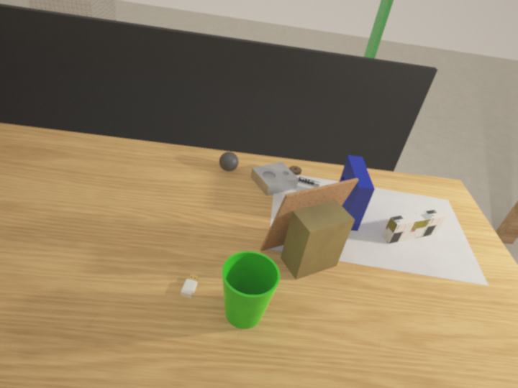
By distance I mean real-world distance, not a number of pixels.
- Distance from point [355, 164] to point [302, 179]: 5.1 in
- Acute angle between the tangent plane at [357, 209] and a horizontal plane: 90 degrees
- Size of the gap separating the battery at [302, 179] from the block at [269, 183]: 0.5 in
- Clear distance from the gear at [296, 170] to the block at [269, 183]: 0.6 in
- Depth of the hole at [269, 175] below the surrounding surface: 0.2 in
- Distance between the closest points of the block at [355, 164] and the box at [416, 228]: 1.7 in
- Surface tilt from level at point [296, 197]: 78 degrees
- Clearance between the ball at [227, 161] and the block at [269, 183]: 1.2 in
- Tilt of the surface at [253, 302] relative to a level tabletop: 82 degrees
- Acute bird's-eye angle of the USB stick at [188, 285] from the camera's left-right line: 78 degrees
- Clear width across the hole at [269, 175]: 1.0 in
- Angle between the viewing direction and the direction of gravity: 52 degrees
